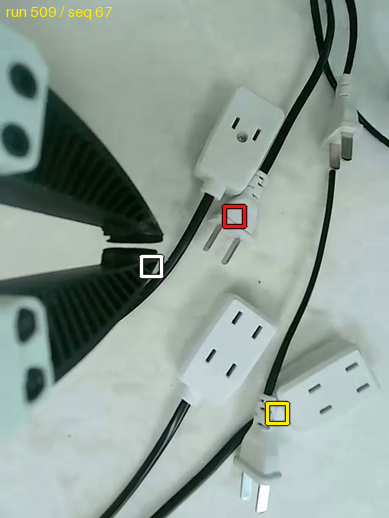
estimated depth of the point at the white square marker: 13 cm.
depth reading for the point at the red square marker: 19 cm.
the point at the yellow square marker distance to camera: 19 cm.
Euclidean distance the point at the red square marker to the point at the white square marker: 7 cm.
